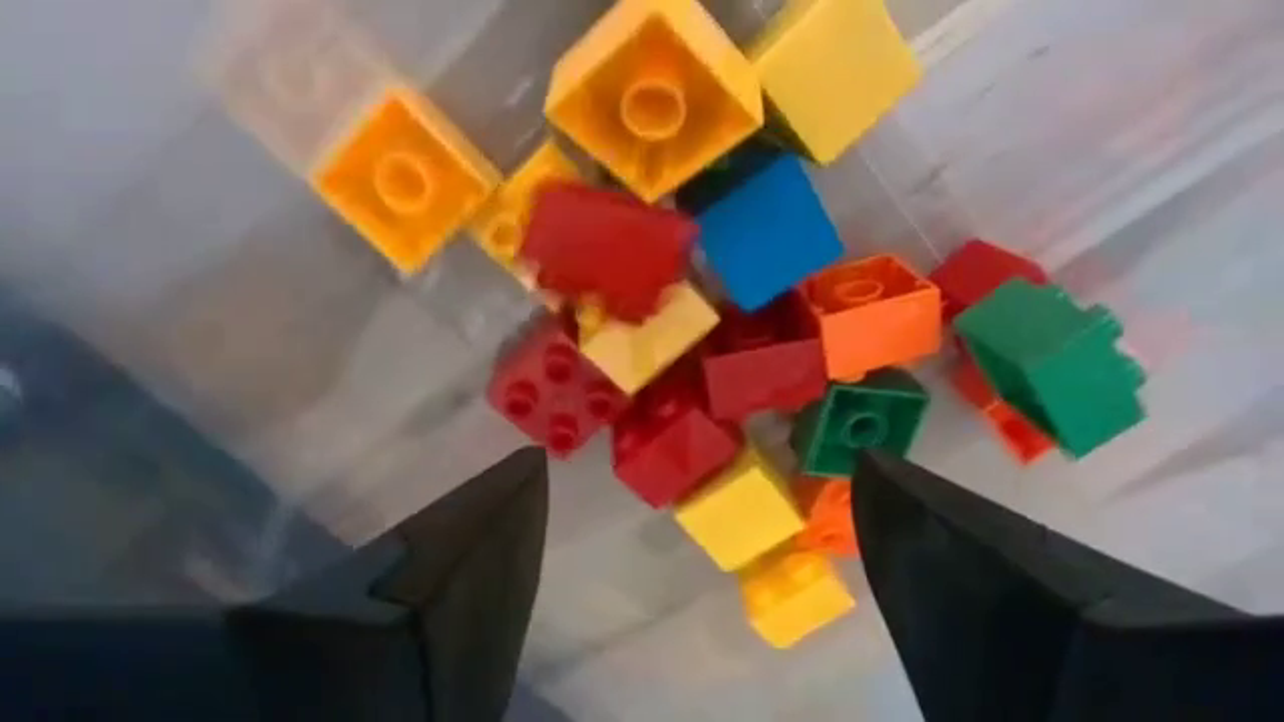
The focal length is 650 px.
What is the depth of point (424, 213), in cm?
15.8
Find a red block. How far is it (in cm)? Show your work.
Position in the image: (604, 247)
Opposite edges: (525, 224), (684, 275)
Apparent span = √((684 - 525)² + (275 - 224)²) = 167 px
True span ≈ 3.8 cm
Depth = focal length × true span / apparent span = 650 × 3.8 / 167 = 14.8 cm
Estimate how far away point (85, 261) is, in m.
0.182
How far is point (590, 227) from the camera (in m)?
0.148
